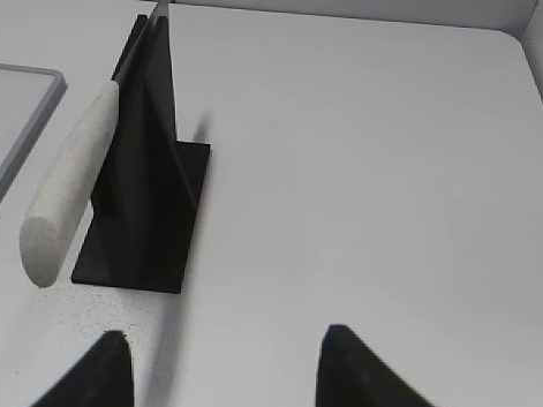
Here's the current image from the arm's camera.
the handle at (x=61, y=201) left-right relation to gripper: left
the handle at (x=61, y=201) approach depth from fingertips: 14 centimetres
